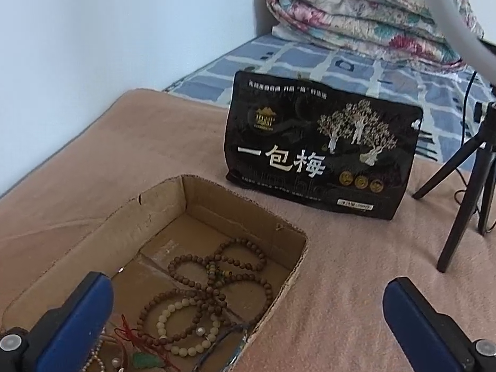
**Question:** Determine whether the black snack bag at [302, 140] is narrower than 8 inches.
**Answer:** yep

